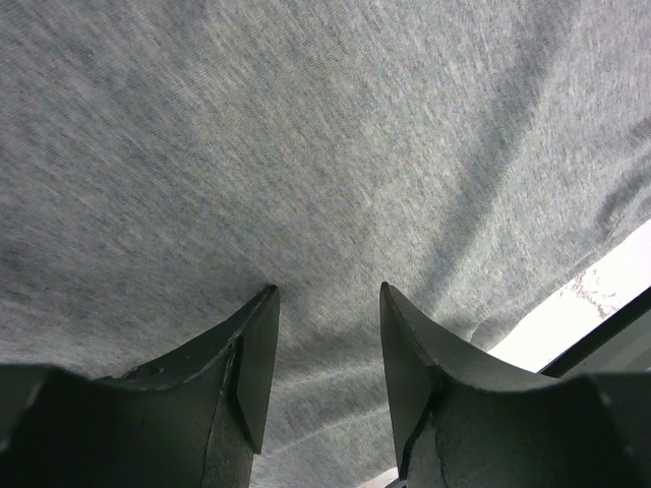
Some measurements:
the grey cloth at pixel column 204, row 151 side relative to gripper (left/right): left
